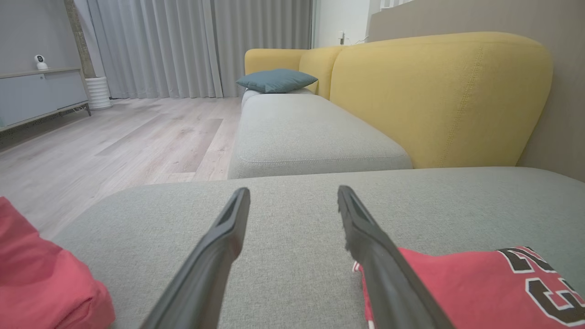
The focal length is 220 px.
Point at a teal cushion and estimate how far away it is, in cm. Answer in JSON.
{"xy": [281, 80], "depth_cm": 163.6}
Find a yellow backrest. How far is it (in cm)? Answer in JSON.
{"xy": [448, 90], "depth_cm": 59.9}
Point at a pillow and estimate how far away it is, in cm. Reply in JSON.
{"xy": [53, 297], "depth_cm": 15.4}
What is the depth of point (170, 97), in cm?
343.6
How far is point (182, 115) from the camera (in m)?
2.442
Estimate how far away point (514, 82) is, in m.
0.543
